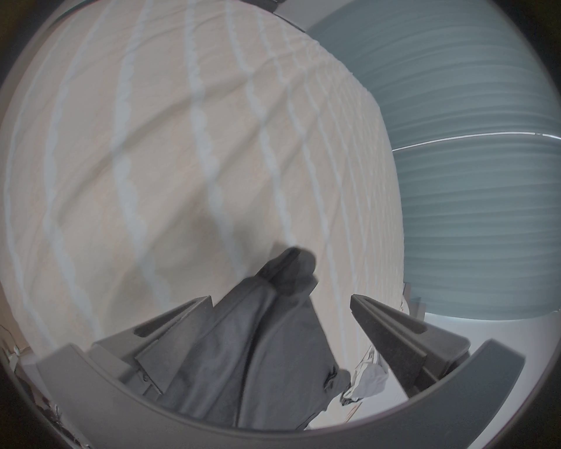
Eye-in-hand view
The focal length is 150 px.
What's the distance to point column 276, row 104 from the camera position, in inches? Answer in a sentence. The distance between the lens and point column 276, row 104 is 7.4 inches.
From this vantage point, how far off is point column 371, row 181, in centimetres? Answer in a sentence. Point column 371, row 181 lies at roughly 44.2 centimetres from the camera.
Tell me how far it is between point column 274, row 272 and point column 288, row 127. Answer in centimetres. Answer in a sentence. A straight line from point column 274, row 272 to point column 288, row 127 would be 20.7 centimetres long.
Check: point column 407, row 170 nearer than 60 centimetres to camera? No.
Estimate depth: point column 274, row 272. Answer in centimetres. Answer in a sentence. In this image, the depth of point column 274, row 272 is roughly 18.0 centimetres.
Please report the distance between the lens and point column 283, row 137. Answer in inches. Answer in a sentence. In camera coordinates, point column 283, row 137 has a depth of 7.7 inches.
